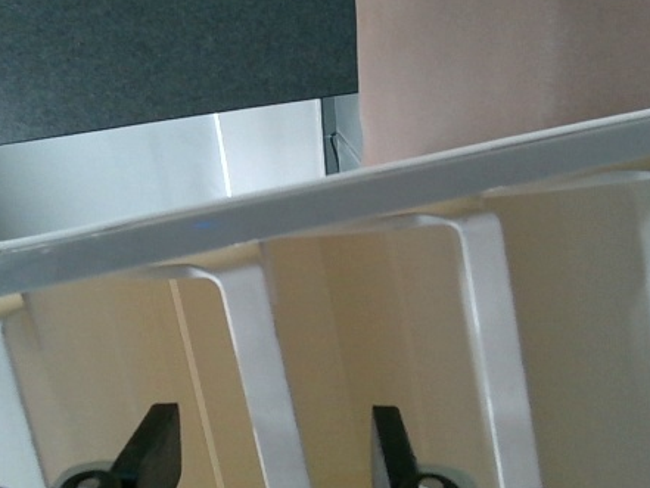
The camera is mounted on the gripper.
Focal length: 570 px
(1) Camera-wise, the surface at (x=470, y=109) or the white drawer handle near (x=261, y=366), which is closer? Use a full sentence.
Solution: When the surface at (x=470, y=109) and the white drawer handle near (x=261, y=366) are compared by distance to the camera, the closer is the white drawer handle near (x=261, y=366).
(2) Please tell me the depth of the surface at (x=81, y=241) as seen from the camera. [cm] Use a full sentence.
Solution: The distance between the lens and the surface at (x=81, y=241) is 13.9 centimetres.
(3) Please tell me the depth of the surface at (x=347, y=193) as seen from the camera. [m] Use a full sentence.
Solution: Along the camera's viewing axis, the surface at (x=347, y=193) is 0.147 metres out.
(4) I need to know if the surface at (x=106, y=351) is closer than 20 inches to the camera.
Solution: Yes
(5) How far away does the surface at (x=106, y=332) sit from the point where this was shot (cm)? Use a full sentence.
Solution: The camera is separated from the surface at (x=106, y=332) by 23.4 centimetres.
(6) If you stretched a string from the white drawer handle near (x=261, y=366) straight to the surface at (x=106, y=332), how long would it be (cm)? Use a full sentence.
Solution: The white drawer handle near (x=261, y=366) and the surface at (x=106, y=332) are 10.9 centimetres apart.
